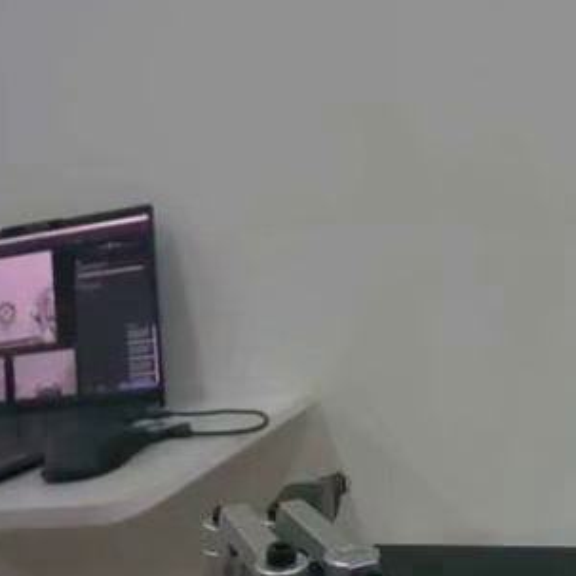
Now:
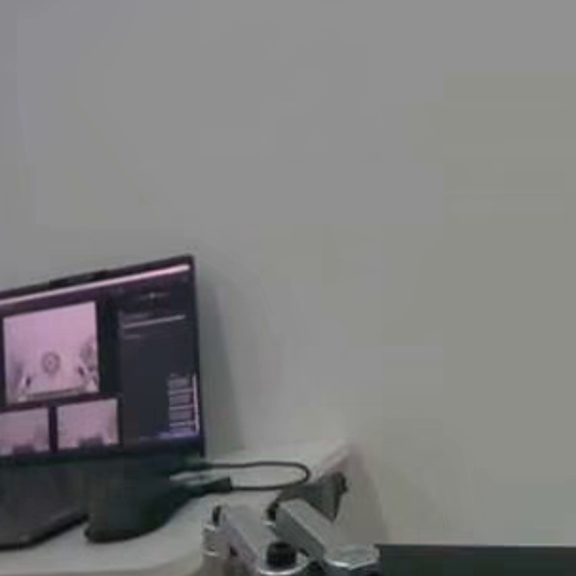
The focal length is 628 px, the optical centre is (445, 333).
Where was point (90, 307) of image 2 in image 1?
[45, 256]
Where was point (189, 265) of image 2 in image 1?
[148, 214]
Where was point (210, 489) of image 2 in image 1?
[169, 434]
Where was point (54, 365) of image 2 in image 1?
[9, 315]
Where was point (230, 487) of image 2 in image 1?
[190, 432]
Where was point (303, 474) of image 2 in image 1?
[261, 420]
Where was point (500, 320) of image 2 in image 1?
[459, 275]
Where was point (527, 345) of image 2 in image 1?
[484, 299]
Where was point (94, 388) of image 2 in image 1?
[51, 338]
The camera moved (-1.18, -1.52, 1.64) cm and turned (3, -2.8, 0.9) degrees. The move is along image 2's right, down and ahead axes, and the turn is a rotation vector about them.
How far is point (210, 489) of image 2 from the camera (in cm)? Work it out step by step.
Match in image 1: (169, 434)
Lens distortion: small
Without the rotation = (169, 434) rotated by (-3, 2.8, -0.9) degrees = (204, 470)
Parallax in y = 470 - 489 = -19 px
Pixels from centre = 470 - 333 = 137 px
Depth = (focal length * move down - pixels from centre * move ahead) / parallax = (628 * (-1.52) - 137 * 1.64) / (-19) = (-954.56 - 224.68) / (-19) = -1179.24 / (-19) = 62.1 cm
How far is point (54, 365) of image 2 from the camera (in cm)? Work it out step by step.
Match in image 1: (9, 315)
Lens distortion: too large to triangulate
Estimated depth: about 86.9 cm
